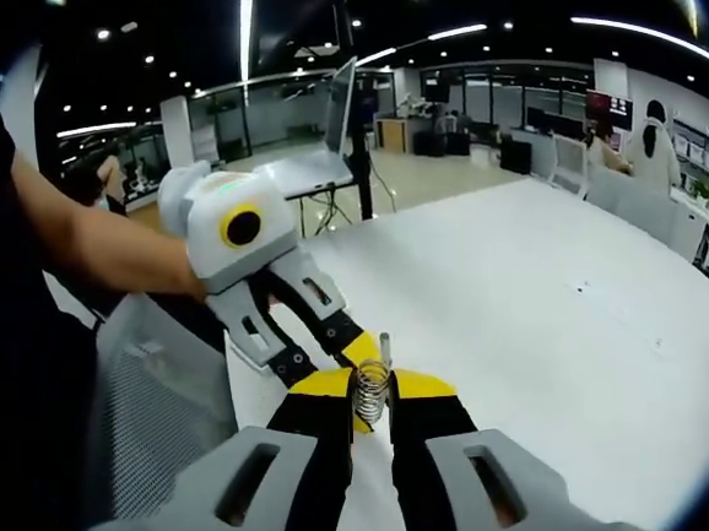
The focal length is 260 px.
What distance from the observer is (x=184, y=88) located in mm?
3471

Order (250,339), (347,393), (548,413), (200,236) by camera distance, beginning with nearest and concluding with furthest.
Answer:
(347,393)
(200,236)
(250,339)
(548,413)

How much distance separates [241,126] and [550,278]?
5474 millimetres

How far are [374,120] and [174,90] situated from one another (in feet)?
14.469

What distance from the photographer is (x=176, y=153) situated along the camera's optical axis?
3.967 meters

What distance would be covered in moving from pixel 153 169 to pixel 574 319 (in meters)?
5.825

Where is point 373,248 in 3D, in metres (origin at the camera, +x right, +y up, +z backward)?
(0.041, 0.037, -0.557)

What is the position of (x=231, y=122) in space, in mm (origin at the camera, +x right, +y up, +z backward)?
(-2485, 2829, -4202)

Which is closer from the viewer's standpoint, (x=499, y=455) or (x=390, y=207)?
(x=499, y=455)

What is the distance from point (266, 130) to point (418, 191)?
3501mm

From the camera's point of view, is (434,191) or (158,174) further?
(158,174)

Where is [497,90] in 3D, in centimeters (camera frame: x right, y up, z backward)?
(274.2, 339.1, -363.0)

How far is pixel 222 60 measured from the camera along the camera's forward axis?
3226 millimetres

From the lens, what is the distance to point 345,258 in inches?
21.09

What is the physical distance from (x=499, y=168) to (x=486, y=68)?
88.48 inches

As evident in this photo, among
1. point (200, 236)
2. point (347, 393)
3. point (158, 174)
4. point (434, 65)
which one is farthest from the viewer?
point (434, 65)

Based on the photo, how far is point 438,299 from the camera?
40.2 centimetres

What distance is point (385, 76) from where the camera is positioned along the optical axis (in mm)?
4552

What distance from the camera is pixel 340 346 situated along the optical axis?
0.486 ft

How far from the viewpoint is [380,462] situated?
0.209 metres

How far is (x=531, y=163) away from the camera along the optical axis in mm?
3329

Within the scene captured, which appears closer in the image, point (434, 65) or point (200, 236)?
point (200, 236)

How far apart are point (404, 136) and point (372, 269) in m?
4.769
